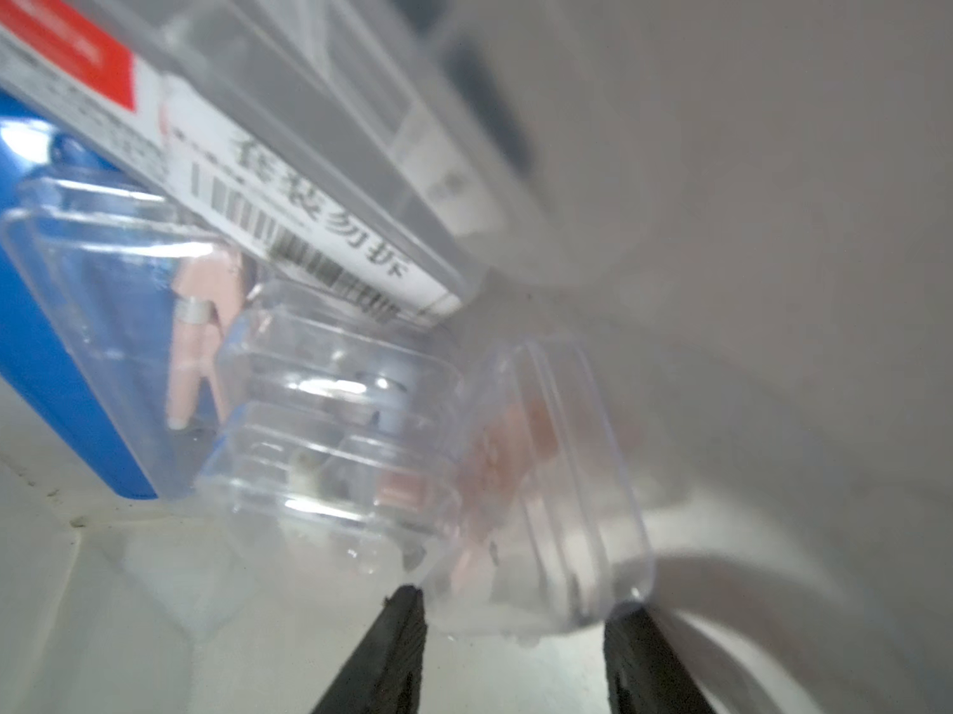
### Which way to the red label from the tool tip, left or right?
Left.

